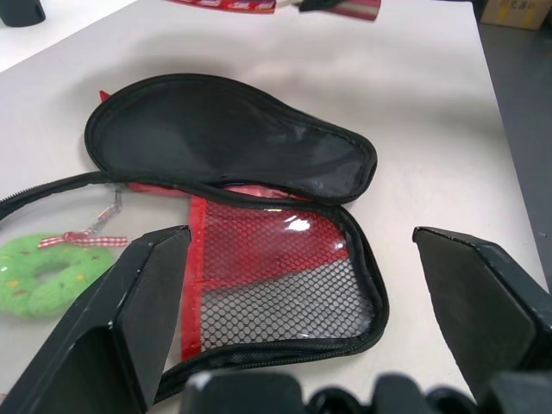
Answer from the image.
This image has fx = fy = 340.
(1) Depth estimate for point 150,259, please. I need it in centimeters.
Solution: approx. 7.2 centimeters
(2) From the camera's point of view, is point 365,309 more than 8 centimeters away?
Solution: yes
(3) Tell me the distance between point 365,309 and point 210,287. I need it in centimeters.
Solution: approx. 9.1 centimeters
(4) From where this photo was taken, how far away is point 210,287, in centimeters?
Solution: approx. 19.8 centimeters
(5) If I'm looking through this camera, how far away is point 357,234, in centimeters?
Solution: approx. 23.1 centimeters
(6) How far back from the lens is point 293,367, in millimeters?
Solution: approx. 182 millimeters
